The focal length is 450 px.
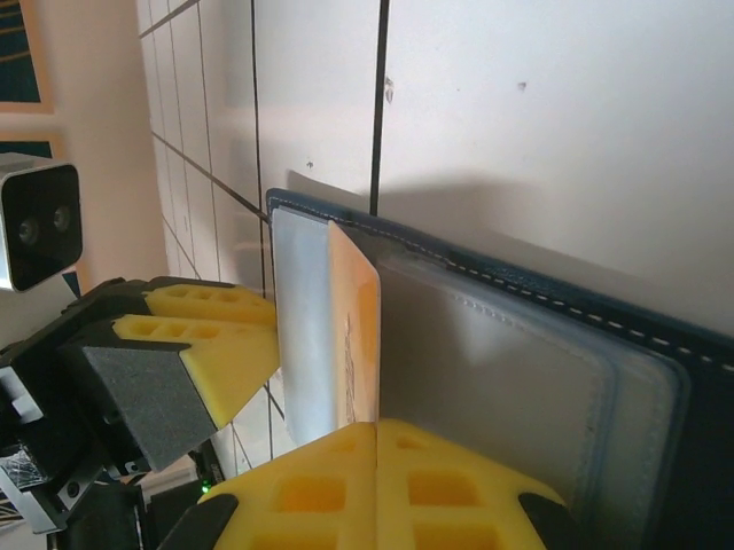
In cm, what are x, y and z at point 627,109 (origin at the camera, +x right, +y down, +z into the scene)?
(3.5, -2.3, 6.0)

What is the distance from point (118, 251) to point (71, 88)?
20.1 cm

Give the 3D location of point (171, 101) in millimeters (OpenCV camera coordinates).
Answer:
(-165, -151, 381)

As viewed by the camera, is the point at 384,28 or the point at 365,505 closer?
the point at 365,505

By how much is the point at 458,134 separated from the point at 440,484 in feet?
0.21

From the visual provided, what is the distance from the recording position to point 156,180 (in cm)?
58.4

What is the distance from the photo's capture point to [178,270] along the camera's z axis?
1.717 feet

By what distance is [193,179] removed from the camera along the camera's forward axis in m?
0.35

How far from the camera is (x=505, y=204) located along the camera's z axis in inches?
3.22

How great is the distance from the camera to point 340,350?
13.3cm

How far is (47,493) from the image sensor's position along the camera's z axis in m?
0.16

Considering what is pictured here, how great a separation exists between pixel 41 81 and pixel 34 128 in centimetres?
5.3

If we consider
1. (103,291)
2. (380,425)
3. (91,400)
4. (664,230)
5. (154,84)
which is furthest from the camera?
(154,84)

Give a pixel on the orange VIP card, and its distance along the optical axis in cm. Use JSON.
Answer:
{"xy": [356, 332], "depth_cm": 11.1}

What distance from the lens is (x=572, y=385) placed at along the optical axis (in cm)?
7.1

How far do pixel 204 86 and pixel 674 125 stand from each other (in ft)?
0.89

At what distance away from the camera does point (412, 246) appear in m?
0.11

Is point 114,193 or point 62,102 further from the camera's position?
point 114,193
